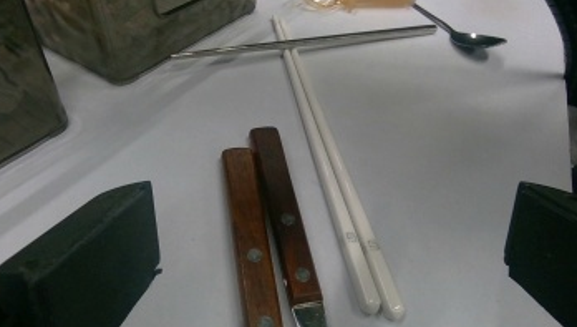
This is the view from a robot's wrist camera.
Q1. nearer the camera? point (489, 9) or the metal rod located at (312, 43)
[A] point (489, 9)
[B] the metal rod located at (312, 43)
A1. B

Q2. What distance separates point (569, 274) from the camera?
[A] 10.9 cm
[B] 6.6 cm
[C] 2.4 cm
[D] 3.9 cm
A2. B

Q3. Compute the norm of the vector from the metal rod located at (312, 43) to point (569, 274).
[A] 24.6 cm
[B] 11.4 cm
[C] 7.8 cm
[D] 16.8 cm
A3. A

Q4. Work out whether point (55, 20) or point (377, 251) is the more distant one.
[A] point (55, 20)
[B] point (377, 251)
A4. A

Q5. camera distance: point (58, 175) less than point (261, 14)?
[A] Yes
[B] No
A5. A

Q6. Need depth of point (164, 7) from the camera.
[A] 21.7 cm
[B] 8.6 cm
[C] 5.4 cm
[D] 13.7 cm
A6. A

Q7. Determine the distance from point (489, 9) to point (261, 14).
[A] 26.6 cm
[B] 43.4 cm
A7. A

